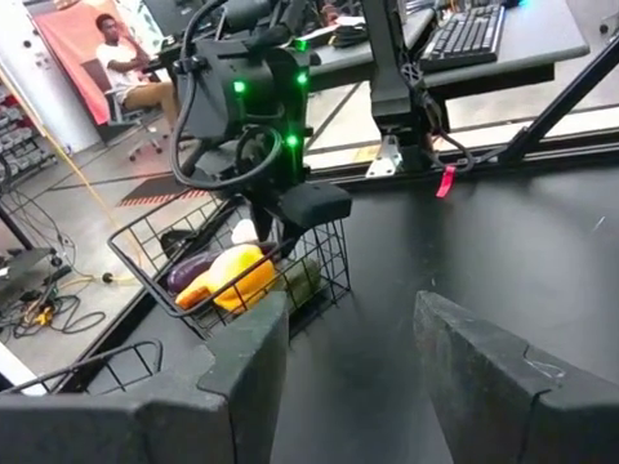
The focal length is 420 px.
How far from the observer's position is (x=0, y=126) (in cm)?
522.2

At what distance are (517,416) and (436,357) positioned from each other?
2.9 centimetres

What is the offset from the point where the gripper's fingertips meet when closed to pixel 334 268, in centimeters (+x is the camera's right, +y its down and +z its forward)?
(2.2, 2.9, 45.0)

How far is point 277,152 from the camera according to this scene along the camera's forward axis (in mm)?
395

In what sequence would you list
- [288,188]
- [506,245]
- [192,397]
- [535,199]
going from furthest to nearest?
[535,199] → [506,245] → [288,188] → [192,397]

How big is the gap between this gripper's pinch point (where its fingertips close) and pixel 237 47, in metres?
0.30

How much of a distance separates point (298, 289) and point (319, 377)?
12.1 centimetres

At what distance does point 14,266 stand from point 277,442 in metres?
3.52

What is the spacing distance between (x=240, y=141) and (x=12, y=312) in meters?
3.13

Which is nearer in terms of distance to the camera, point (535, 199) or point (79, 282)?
point (535, 199)

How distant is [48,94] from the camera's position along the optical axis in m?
5.30

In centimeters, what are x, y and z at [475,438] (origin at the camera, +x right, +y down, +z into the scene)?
(2.9, 3.7, 7.3)

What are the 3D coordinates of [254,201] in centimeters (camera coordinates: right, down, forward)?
(-6.1, -3.4, 47.0)

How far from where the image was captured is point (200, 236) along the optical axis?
29.07 inches

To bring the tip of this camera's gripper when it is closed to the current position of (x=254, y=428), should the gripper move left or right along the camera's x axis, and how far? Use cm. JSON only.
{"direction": "left", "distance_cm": 2.1}

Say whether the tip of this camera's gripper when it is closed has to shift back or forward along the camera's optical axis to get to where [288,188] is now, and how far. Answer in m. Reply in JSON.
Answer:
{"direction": "forward", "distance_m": 0.312}

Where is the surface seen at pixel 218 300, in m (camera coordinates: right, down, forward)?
(-0.109, 0.083, 0.502)

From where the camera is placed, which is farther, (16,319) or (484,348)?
(16,319)

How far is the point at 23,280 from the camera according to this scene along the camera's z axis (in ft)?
9.94

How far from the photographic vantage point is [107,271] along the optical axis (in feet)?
9.56

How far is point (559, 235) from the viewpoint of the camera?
473mm

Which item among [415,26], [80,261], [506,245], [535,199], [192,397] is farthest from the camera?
[80,261]

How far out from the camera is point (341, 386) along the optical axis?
1.317 ft

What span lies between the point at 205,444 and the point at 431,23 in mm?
1297

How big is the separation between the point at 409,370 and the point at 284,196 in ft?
0.68

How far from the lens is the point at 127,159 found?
5.09m

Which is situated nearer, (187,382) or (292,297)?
(187,382)
